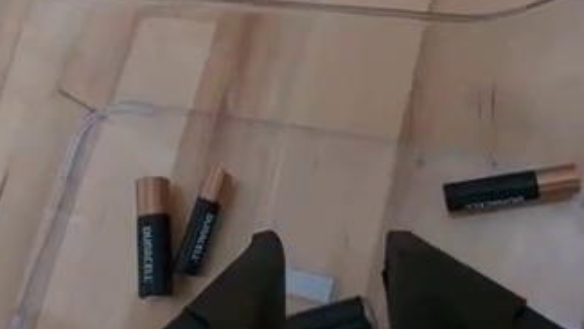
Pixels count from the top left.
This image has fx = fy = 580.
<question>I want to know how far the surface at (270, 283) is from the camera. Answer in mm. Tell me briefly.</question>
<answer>The camera is separated from the surface at (270, 283) by 84 millimeters.</answer>
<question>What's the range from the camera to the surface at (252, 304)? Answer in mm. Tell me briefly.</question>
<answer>The surface at (252, 304) is at a depth of 75 millimeters.</answer>
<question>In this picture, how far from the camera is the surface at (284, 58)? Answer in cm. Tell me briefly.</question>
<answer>The estimated depth of the surface at (284, 58) from the camera is 25 centimeters.</answer>
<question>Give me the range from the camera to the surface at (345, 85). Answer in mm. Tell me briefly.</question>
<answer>In this image, the depth of the surface at (345, 85) is roughly 240 millimeters.</answer>
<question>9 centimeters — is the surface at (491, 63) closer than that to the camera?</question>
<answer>No</answer>
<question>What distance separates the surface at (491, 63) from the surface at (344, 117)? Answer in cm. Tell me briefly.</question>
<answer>The Euclidean distance from the surface at (491, 63) to the surface at (344, 117) measures 6 centimeters.</answer>
